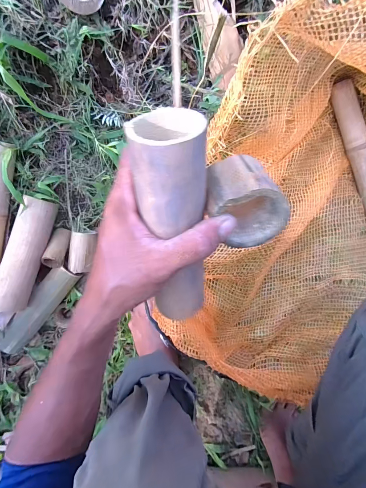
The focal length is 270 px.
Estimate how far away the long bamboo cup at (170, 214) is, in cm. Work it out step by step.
Endpoints: (165, 107), (165, 317)
Actual size ≈ 18.6 cm
Size in pixels = 317 - 107 = 210 px
Depth = focal length · actual size / size in pixels = 270 · 18.6 / 210 = 23.9 cm
